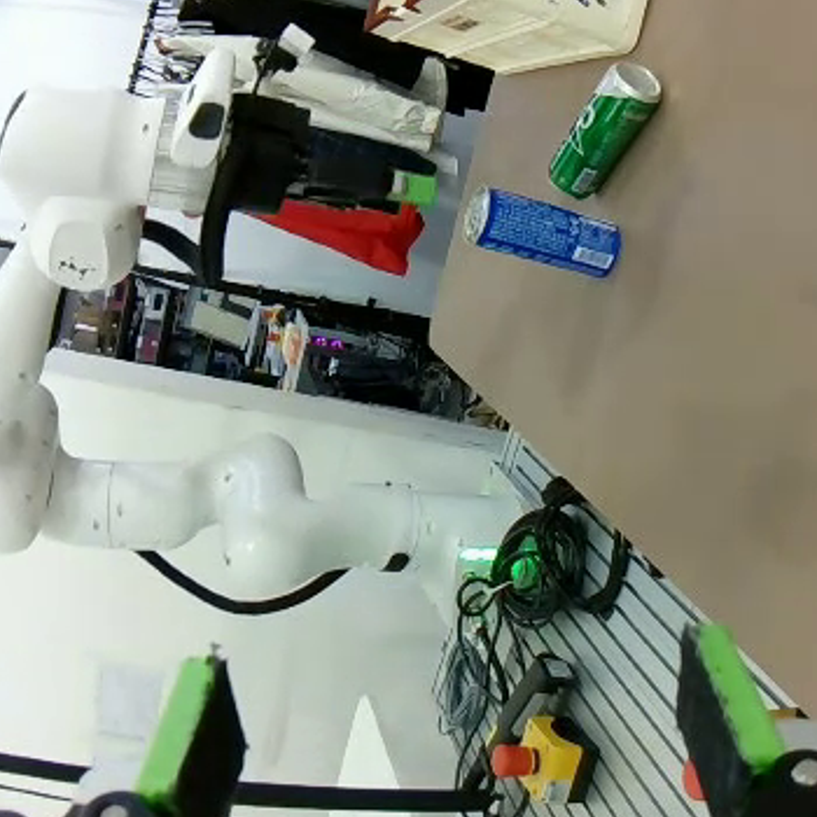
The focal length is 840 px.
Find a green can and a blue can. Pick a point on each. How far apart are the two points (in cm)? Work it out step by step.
Green can: at (629, 92), depth ≈ 68.7 cm
Blue can: at (505, 220), depth ≈ 69.4 cm
Difference in the image plane ≈ 15.8 cm
Depth difference = 69.4 - 68.7 = 0.7 cm
Total distance = √(difference in the image plane² + depth difference²) = √(15.8² + 0.7²) = 15.8 cm
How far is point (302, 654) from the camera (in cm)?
231.3
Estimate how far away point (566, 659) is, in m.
0.96
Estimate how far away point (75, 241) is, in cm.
57.9
